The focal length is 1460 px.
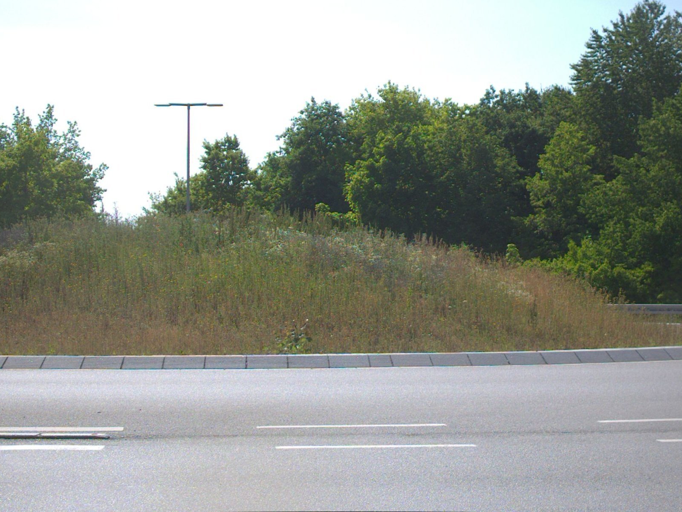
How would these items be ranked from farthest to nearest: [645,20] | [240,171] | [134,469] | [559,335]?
1. [240,171]
2. [645,20]
3. [559,335]
4. [134,469]

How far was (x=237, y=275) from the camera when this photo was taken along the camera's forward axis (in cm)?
2645

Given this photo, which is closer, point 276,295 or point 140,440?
point 140,440

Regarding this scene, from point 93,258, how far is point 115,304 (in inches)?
139

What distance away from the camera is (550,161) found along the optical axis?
72.3 metres

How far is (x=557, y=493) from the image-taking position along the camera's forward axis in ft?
29.1

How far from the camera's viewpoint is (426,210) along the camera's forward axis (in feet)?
236

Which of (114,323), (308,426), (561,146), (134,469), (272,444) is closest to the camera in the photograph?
(134,469)

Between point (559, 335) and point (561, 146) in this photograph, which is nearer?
point (559, 335)

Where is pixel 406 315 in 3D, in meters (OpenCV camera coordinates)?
(1.07, 0.98, 24.10)

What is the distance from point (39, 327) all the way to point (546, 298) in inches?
347

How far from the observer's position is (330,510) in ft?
27.4

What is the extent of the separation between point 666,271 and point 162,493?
45879mm

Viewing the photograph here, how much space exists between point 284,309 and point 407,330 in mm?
2450

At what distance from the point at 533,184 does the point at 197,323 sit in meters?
49.1

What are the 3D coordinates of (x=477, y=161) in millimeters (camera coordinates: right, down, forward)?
(6726, -4635, 72046)

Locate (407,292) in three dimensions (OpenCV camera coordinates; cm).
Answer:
(117, 63, 2559)

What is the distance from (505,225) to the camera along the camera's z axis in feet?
229

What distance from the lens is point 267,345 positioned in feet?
73.7

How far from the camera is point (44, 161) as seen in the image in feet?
253

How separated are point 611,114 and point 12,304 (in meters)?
51.2

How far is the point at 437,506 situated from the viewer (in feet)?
27.6

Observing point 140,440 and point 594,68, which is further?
point 594,68
